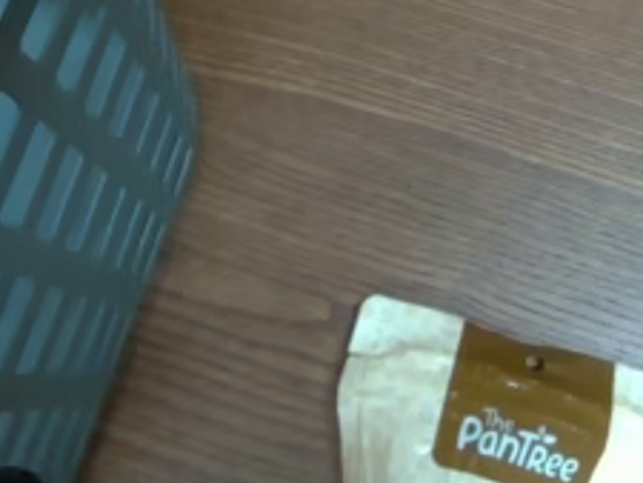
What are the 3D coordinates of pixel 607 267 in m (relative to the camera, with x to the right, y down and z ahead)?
(0.127, 0.012, 0.402)

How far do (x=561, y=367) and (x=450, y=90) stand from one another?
5.38 inches

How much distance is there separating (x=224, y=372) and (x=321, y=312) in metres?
0.05

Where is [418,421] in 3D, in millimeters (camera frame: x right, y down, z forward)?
(39, 71, 370)

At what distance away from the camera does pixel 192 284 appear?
426 millimetres

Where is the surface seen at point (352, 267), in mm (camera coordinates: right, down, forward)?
(15, 11, 417)

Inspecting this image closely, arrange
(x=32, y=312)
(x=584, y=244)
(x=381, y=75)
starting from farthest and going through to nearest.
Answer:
(x=381, y=75), (x=584, y=244), (x=32, y=312)

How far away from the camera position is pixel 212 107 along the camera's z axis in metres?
0.44

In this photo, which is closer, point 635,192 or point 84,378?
point 84,378

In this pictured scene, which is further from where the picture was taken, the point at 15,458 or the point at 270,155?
the point at 270,155

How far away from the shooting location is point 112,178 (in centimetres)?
32.2

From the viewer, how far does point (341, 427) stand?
386 mm

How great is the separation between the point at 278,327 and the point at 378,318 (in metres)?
0.05

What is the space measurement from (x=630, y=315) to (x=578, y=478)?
0.08 m

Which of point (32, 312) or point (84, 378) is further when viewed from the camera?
point (84, 378)

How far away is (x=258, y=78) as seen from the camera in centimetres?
43.9

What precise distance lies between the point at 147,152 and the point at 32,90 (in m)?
0.10

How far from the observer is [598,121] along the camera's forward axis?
41.4 cm

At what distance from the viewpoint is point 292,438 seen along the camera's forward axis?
0.41 metres

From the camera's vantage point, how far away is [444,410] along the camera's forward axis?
1.213ft

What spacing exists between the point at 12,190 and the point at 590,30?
27.8cm

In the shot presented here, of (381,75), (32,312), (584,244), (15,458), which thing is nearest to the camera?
(32,312)

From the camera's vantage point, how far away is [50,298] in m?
0.30
